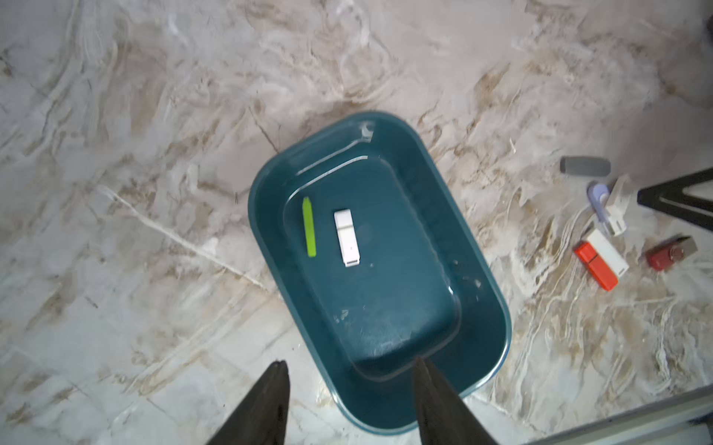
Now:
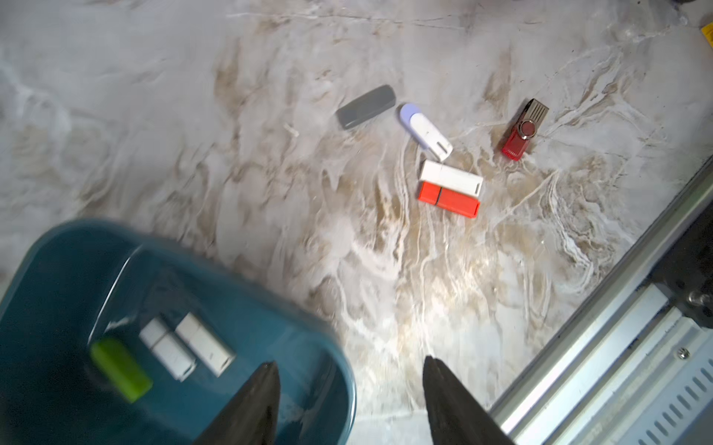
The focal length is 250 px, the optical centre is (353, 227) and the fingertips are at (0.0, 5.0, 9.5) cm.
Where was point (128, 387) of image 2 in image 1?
[310, 244]
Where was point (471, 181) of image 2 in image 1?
[620, 263]
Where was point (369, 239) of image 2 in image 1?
[525, 256]
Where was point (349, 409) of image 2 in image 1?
[499, 360]
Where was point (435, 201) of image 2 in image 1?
[588, 261]
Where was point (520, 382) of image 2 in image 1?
[576, 432]
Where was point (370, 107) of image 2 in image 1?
[586, 168]
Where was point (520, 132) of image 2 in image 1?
[671, 253]
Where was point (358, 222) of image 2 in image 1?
[524, 239]
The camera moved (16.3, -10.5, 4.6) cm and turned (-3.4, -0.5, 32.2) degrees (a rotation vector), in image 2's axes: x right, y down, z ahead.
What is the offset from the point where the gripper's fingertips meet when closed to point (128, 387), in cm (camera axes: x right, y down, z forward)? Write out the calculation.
In image 1: (310, 244)
Lens distortion: small
Without the rotation = (310, 244) rotated by (3.4, 0.5, -32.2) degrees = (324, 249)
Parallax in x = 324 − 128 = 196 px
Pixels from centre = 324 − 353 = -29 px
Depth = (focal length × move right − pixels from centre × move ahead) ÷ parallax = (250 × 16.3 − (-29) × 4.6) ÷ 196 = (4075 − (-133.4)) ÷ 196 = 4208.4 ÷ 196 = 21.5 cm
Right of the camera ≈ -19.4 cm
Down from the camera ≈ 12.9 cm
Offset = (right, down, depth) − fingertips = (-19.4, 12.9, 21.5) − (0.0, 5.0, 9.5) = (-19.4, 7.9, 12.0) cm
Would closing now pinch that exact spot? no
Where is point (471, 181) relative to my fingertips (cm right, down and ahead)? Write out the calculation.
In image 1: (620, 263)
Lens distortion: small
Without the rotation = (620, 263) rotated by (3.4, 0.5, -32.2) degrees = (601, 98)
Parallax in x = 601 − 471 = 130 px
Pixels from centre = 601 − 353 = 248 px
Depth = (focal length × move right − pixels from centre × move ahead) ÷ parallax = (250 × 16.3 − 248 × 4.6) ÷ 130 = (4075 − 1140.8) ÷ 130 = 2934.2 ÷ 130 = 22.6 cm
Right of the camera ≈ 10.7 cm
Down from the camera ≈ -4.0 cm
Offset = (right, down, depth) − fingertips = (10.7, -4.0, 22.6) − (0.0, 5.0, 9.5) = (10.7, -9.0, 13.1) cm
Would closing now pinch that exact spot? no
